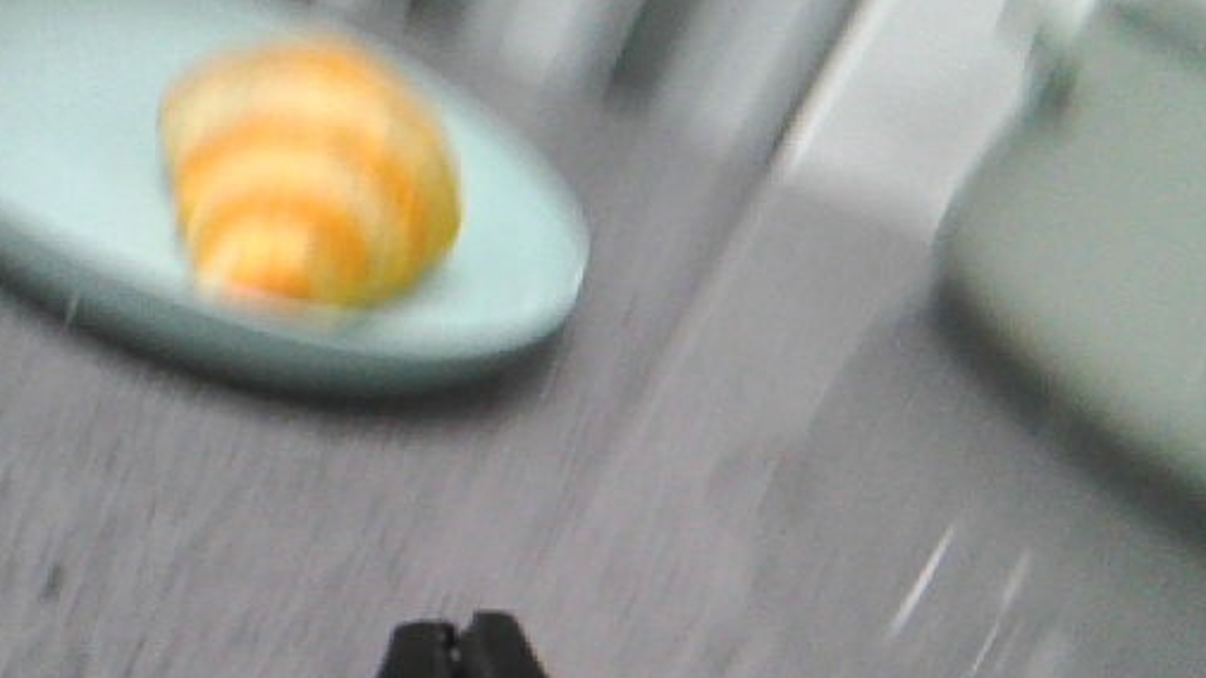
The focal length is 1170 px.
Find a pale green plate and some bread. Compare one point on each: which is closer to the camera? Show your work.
Pale green plate: pixel (13, 60), depth ≈ 34.8 cm
Bread: pixel (309, 161), depth ≈ 28.6 cm
Depths: 28.6 < 34.8
Closer to the camera: bread
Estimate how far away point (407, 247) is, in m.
0.307
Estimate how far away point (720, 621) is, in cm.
26.8
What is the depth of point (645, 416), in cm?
33.9
